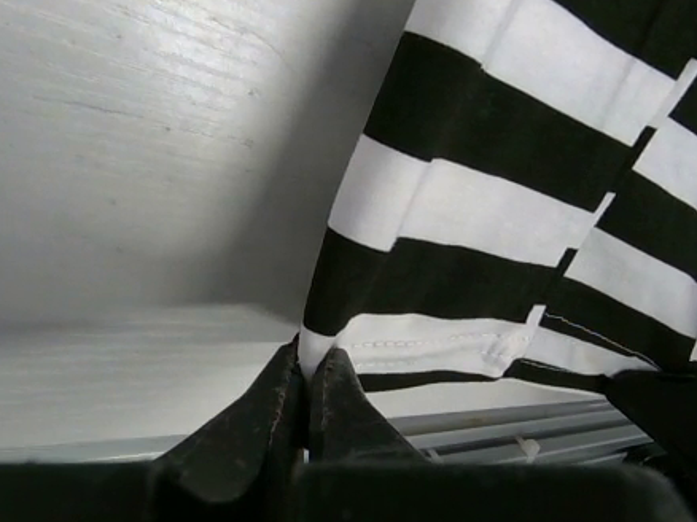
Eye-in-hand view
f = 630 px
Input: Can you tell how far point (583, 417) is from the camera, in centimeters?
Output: It's 33.7cm away.
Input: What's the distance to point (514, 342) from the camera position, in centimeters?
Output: Roughly 18.6cm from the viewpoint.
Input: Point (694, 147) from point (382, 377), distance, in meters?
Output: They're about 0.116m apart.
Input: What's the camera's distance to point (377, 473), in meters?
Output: 0.034m, roughly.
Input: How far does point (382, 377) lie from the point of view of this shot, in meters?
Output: Roughly 0.160m.
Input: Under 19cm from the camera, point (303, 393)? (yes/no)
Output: Yes.
